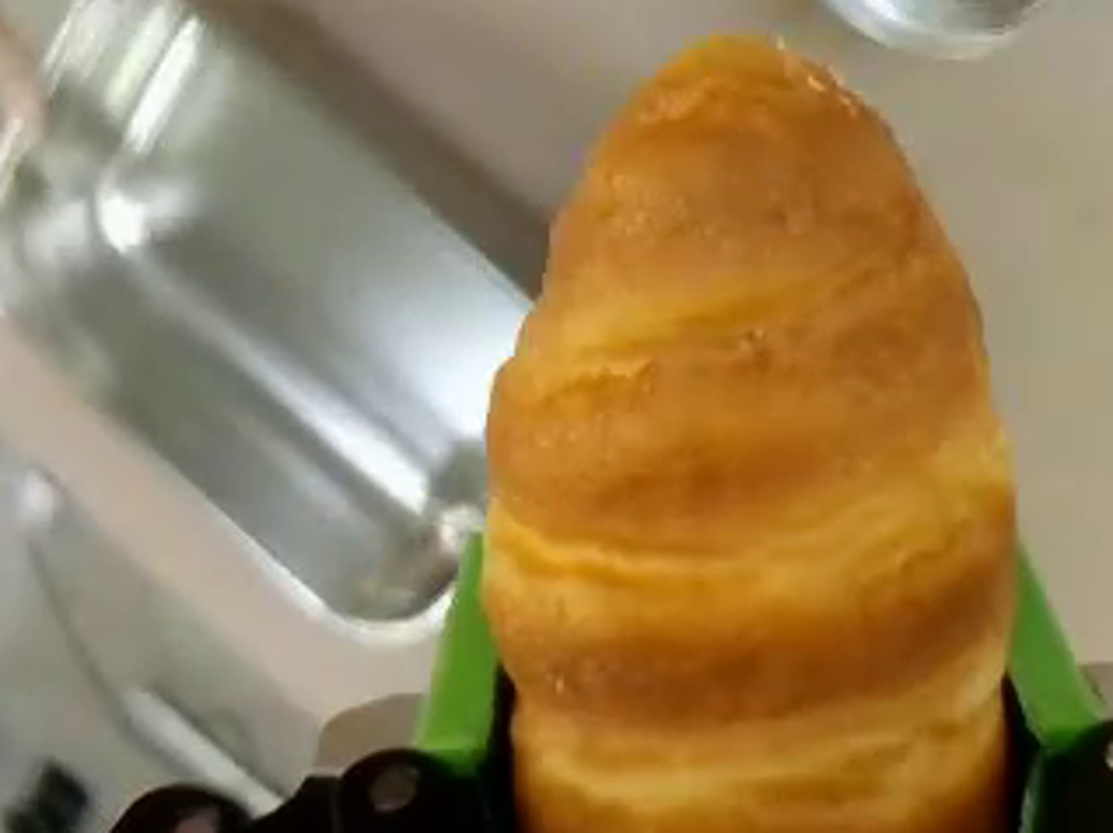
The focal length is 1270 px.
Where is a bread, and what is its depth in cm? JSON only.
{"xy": [750, 470], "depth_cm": 10.3}
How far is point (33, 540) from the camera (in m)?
1.757
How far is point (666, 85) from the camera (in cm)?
11.4
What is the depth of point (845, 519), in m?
0.104
